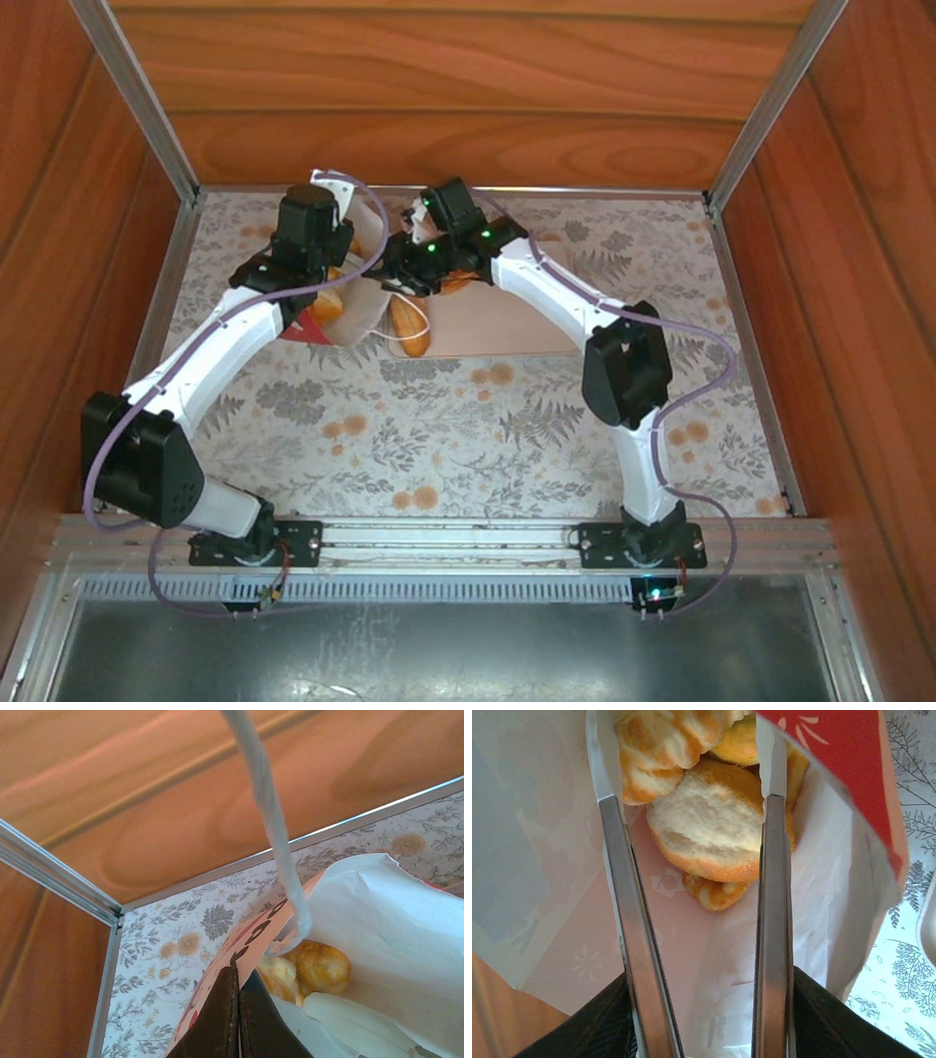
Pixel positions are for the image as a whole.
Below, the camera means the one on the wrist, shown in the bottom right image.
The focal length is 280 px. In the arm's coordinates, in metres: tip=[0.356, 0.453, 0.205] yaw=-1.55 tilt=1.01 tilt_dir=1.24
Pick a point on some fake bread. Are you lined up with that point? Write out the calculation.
Fake bread: at (711, 819)
Going straight down, the gripper lands at: (927, 903)
Offset right in the picture ≈ -0.085 m
Offset up in the picture ≈ 0.060 m
Picture right, in the arm's axes = (cos(yaw), sin(yaw)) = (cos(-1.55), sin(-1.55)) = (0.021, -1.000)
Picture up, in the arm's axes = (-sin(yaw), cos(yaw)) = (1.000, 0.021)
Move = offset right × picture right + offset up × picture up = -0.085 × (0.021, -1.000) + 0.060 × (1.000, 0.021) = (0.058, 0.086) m
New position = tip + move = (0.356, 0.453) + (0.058, 0.086) = (0.414, 0.539) m
Length of the move = √(0.058² + 0.086²) = 0.104 m
Lined up (within 0.02 m)? 0.104 ≥ 0.02, so no
